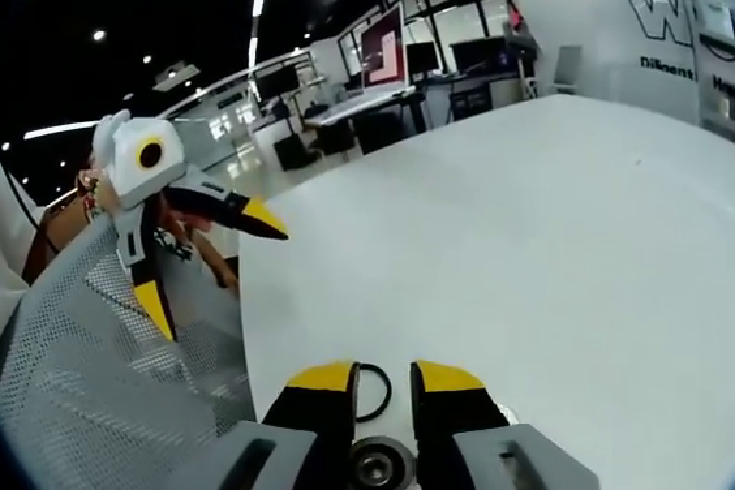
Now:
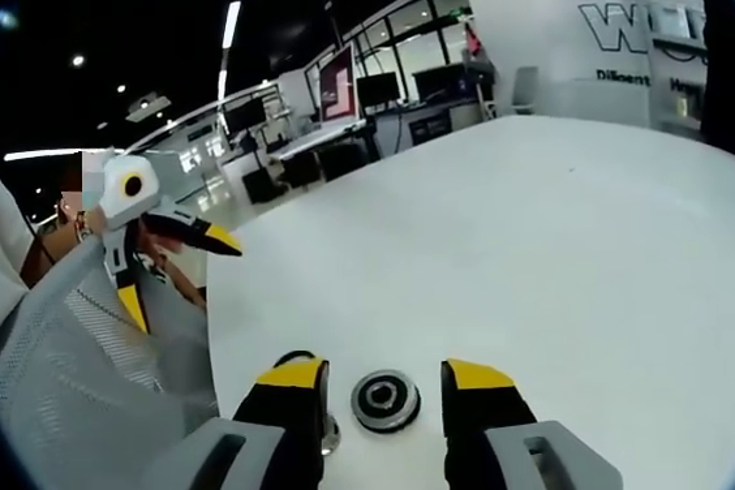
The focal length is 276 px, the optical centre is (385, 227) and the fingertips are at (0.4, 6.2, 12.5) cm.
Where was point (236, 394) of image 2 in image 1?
[270, 393]
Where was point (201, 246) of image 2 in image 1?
[236, 227]
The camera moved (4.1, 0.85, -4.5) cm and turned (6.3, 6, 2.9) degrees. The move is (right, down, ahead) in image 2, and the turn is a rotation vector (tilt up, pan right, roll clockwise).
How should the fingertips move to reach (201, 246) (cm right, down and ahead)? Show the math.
In image 1: (236, 227)
Lens distortion: too large to triangulate
Depth by eye: about 26.3 cm
Right of the camera: about -21.0 cm
Down from the camera: about 2.2 cm
Offset = (right, down, depth) - fingertips = (-21.0, 2.2, 26.3) - (0.4, 6.2, 12.5) = (-21.4, -4.0, 13.8) cm
Between the fingers? no
